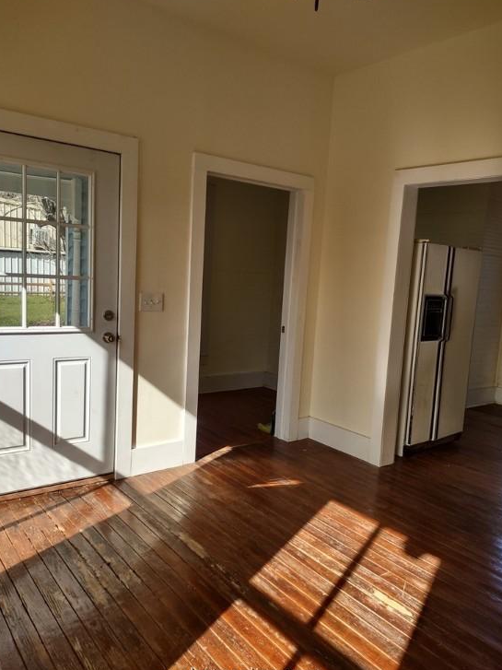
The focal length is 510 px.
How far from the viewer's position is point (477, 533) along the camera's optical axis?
2.96 metres

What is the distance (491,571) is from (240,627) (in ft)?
4.51

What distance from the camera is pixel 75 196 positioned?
10.0ft

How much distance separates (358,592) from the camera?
7.67 feet

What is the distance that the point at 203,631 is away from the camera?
6.62 feet

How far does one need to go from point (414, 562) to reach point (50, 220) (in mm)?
2768

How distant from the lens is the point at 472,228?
5700mm

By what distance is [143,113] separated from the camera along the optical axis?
3232 mm

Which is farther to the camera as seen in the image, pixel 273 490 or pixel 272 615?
pixel 273 490

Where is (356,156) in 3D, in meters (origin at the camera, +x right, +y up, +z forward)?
(0.84, 1.42, 4.03)

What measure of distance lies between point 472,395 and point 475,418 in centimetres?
61

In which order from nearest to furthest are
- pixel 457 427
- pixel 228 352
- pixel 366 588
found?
pixel 366 588
pixel 457 427
pixel 228 352

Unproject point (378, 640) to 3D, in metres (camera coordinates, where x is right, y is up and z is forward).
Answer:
(0.52, -1.24, 2.04)

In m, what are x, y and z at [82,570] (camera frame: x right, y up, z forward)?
(-0.79, -1.11, 2.36)

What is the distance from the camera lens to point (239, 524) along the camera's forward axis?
9.44 feet

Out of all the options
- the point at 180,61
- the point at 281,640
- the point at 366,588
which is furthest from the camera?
the point at 180,61

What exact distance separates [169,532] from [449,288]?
2.93 meters

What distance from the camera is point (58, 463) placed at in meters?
3.17

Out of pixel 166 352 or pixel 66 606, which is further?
pixel 166 352

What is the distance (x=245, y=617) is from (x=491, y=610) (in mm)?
1124

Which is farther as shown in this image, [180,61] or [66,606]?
[180,61]

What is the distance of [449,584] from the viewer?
2437 mm

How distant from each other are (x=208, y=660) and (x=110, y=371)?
1876 millimetres
